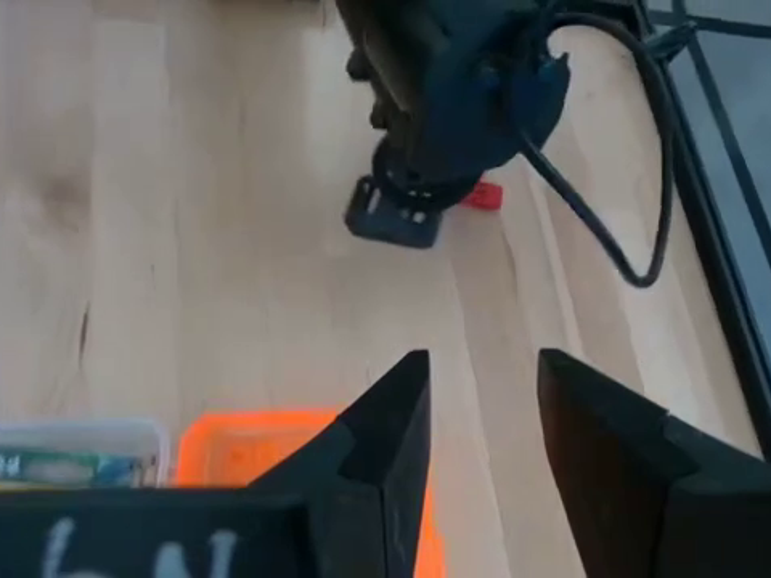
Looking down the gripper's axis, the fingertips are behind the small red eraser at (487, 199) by 12.4 inches.
